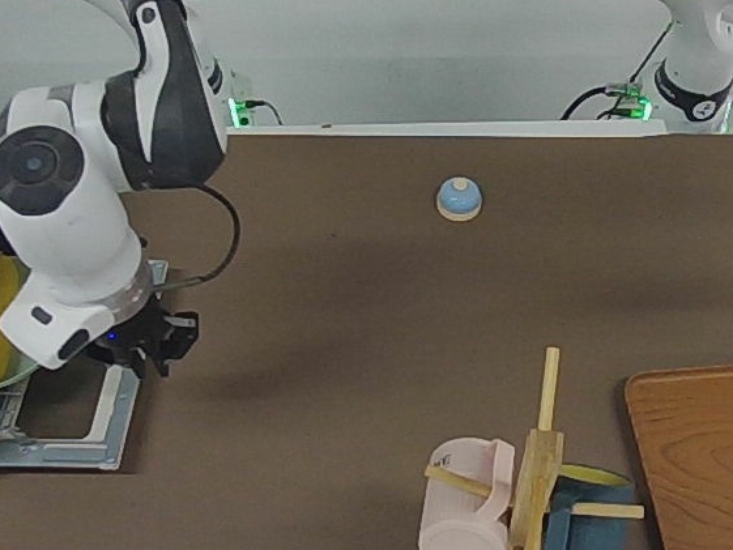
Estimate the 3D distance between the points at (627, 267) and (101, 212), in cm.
71.9
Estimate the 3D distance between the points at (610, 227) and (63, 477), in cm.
77.2
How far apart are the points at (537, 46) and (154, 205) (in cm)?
106.0
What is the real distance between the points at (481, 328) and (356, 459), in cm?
23.7
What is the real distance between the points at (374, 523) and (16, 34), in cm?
148.0
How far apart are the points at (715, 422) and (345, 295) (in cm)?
49.1
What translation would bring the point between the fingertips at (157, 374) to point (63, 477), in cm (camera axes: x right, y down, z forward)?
-11.4, 11.9, 2.1
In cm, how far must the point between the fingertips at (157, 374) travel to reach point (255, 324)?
17.6
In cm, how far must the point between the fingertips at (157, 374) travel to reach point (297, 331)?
20.0
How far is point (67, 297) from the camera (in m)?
0.66
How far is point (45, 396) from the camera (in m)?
0.96
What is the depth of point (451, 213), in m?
1.14
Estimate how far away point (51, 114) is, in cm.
63.5
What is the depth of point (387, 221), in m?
1.14
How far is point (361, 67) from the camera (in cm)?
191.2
